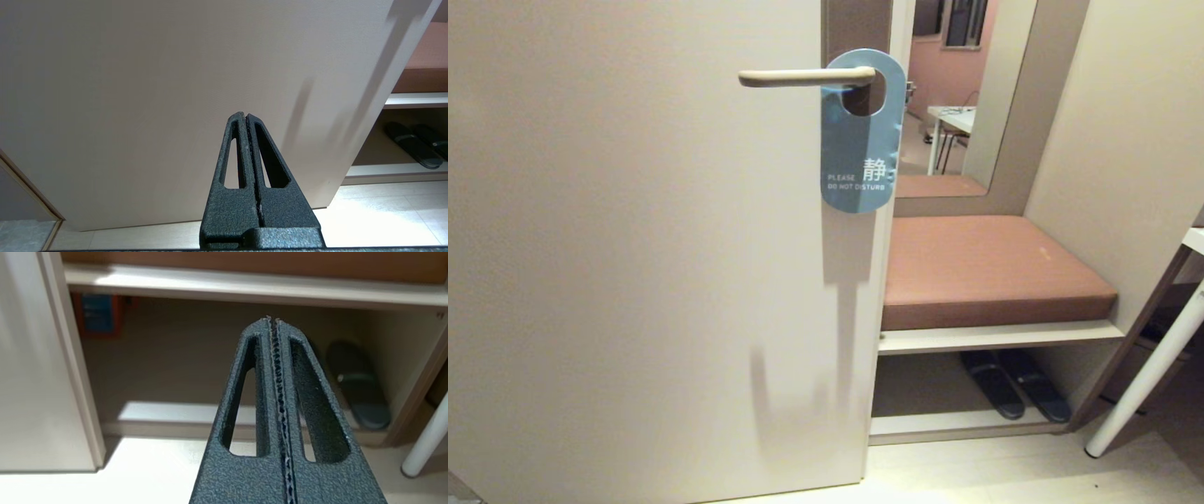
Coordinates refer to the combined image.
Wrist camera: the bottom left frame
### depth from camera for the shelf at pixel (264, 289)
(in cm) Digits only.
69.3

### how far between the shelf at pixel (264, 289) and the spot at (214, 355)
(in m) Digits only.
0.422

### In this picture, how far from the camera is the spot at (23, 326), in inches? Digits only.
24.6

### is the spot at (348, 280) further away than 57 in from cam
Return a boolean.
False

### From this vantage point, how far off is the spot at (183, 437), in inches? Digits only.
39.0

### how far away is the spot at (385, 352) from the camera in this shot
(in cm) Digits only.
98.6

